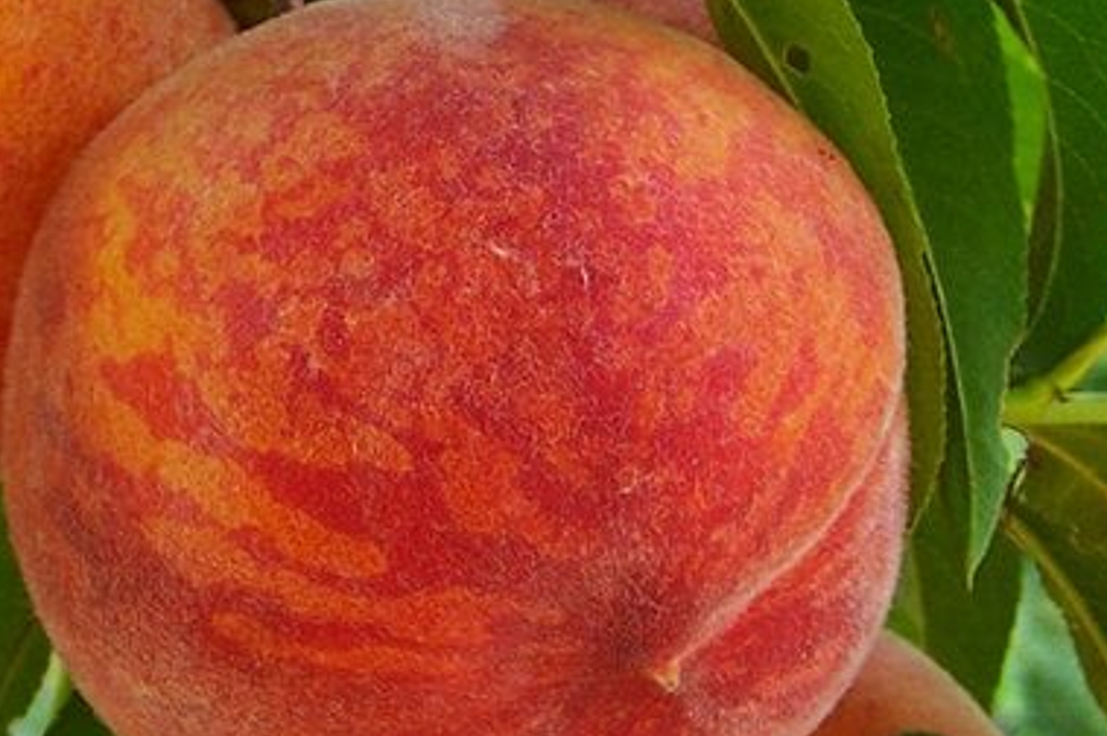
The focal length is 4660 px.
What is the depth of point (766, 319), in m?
0.37
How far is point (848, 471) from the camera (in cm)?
37.9
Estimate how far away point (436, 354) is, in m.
0.36
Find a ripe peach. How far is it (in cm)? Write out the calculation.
Location: (460, 433)
Edge pixels: (13, 495), (898, 363)
Span in the image = √((898 − 13)² + (495 − 363)²) = 895 px
Actual span ≈ 7.2 cm
Depth = focal length × actual span ÷ span in the image = 4660 × 7.2 ÷ 895 = 37.5 cm
